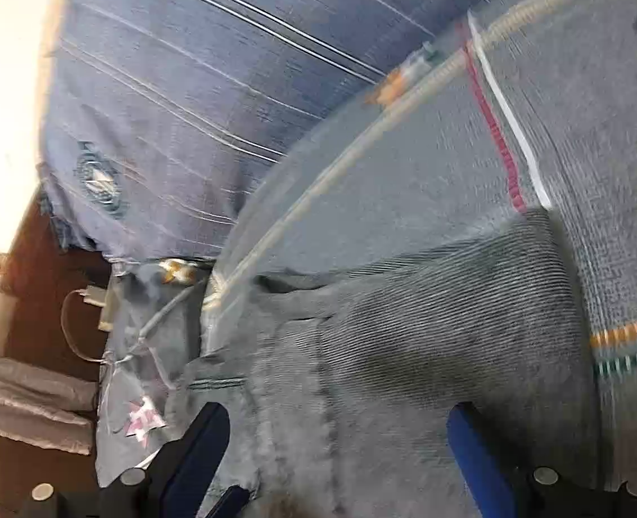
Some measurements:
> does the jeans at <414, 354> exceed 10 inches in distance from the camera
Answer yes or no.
No
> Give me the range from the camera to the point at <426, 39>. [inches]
11.0 inches
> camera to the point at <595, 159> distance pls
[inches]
3.9 inches
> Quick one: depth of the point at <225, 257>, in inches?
20.3 inches
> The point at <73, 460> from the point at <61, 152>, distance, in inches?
26.2 inches
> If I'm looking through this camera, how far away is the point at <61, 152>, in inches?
19.5 inches
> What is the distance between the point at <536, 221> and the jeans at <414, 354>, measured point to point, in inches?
2.8 inches
